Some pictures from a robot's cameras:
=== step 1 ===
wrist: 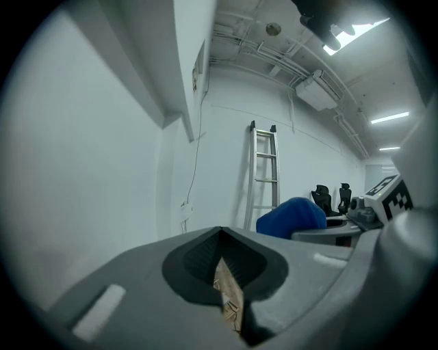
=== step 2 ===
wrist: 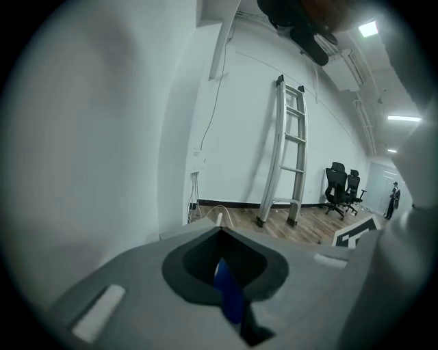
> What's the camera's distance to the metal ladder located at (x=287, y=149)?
133 centimetres
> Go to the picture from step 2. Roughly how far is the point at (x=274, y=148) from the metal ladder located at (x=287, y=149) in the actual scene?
44 centimetres
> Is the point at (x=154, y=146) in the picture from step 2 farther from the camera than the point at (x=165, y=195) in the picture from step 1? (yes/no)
no
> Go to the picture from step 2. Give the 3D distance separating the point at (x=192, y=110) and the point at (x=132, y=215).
41 centimetres
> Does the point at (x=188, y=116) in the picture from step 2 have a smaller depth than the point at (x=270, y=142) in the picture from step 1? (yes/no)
yes
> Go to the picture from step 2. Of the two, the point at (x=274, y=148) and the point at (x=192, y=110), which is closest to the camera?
the point at (x=192, y=110)
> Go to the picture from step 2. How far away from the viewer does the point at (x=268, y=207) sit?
100 centimetres
